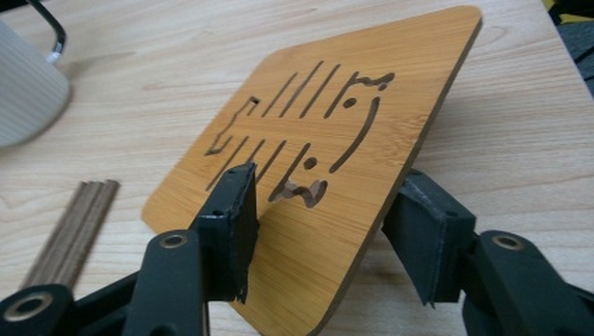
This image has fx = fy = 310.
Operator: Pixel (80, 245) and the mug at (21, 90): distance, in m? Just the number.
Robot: 0.152
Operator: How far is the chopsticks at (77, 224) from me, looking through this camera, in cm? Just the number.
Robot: 18.3
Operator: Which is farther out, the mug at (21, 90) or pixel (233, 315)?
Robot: mug at (21, 90)
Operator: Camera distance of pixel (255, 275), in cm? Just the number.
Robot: 8.6
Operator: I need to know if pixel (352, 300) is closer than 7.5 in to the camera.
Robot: yes
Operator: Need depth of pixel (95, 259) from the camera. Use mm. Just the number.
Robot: 169
